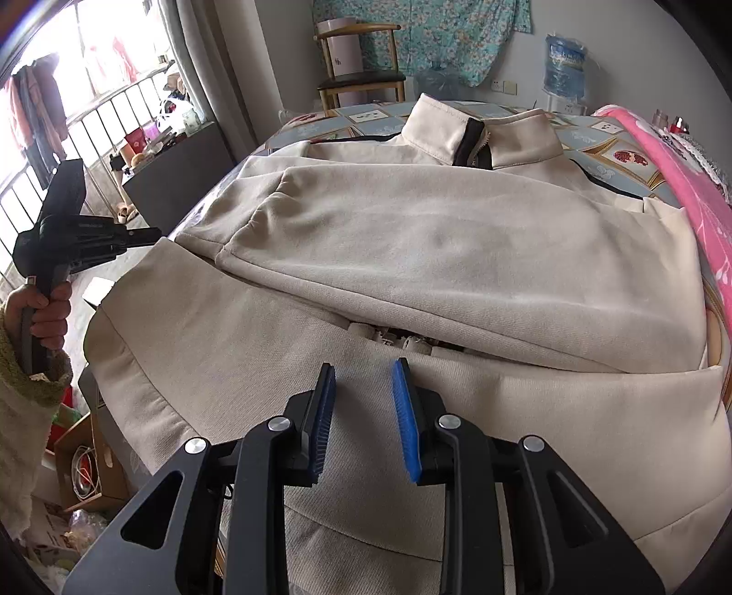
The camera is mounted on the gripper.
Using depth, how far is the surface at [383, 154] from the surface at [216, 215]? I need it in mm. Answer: 183 millimeters
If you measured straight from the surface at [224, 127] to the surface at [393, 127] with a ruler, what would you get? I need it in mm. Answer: 1296 millimeters
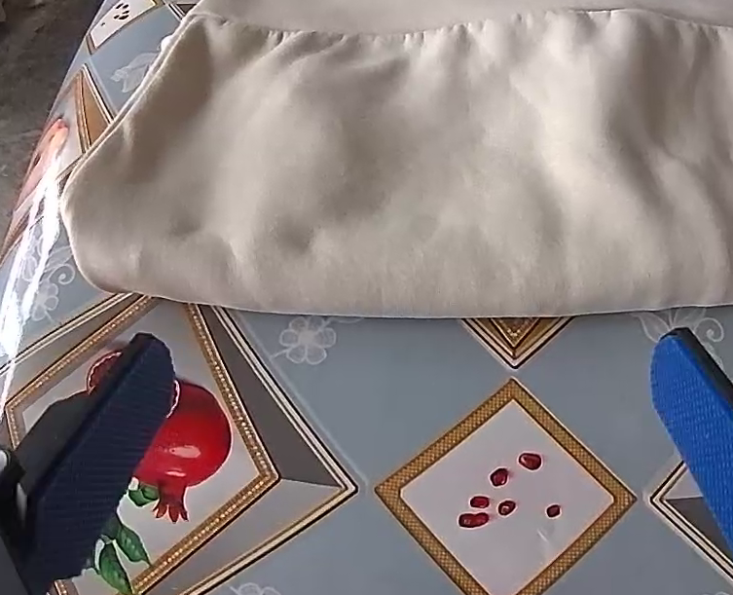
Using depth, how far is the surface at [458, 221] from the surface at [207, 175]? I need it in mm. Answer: 117 millimeters
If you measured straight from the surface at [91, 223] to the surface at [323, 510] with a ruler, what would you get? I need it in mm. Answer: 148 millimeters
